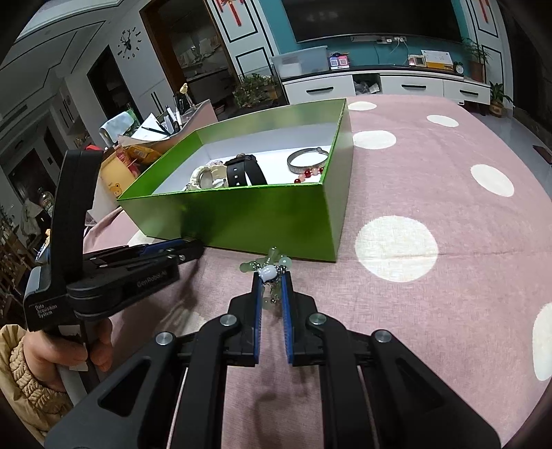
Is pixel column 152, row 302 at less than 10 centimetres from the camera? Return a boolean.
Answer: false
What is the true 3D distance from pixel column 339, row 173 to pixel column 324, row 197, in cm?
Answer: They're about 5.0 centimetres apart.
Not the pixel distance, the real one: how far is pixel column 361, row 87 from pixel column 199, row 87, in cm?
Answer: 241.4 centimetres or so.
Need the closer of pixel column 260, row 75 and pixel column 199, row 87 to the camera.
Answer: Pixel column 260, row 75, it seems.
